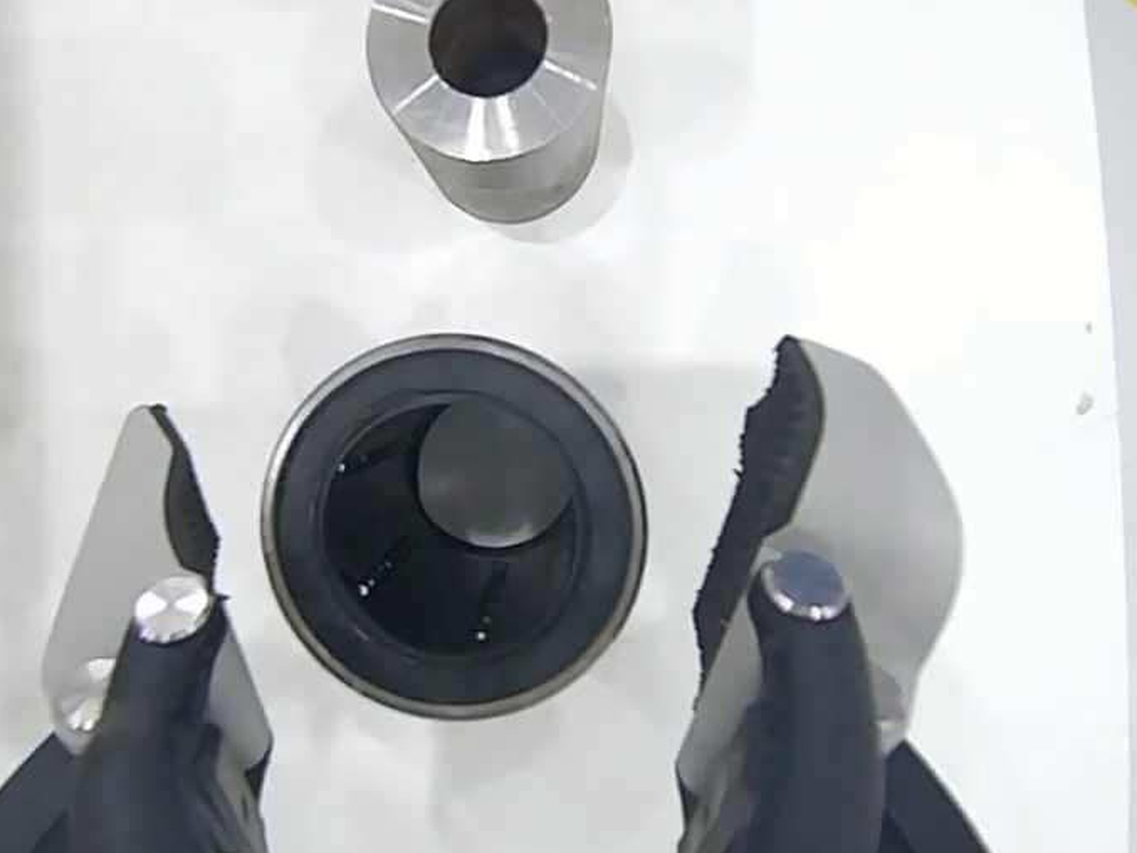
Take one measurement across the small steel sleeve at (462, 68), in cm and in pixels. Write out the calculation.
True size ≈ 3.6 cm
Edge pixels: (368, 68), (607, 68)
Size in the image = 607 − 368 = 239 px
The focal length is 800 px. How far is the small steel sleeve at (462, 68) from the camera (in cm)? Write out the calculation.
Depth = focal length × true size / size in the image = 800 × 3.6 / 239 = 12.1 cm
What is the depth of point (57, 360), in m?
0.182
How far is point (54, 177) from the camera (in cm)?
18.1
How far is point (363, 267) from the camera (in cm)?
17.4
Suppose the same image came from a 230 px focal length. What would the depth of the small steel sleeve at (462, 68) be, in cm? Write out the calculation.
Depth = focal length × true size / size in the image = 230 × 3.6 / 239 = 3.5 cm
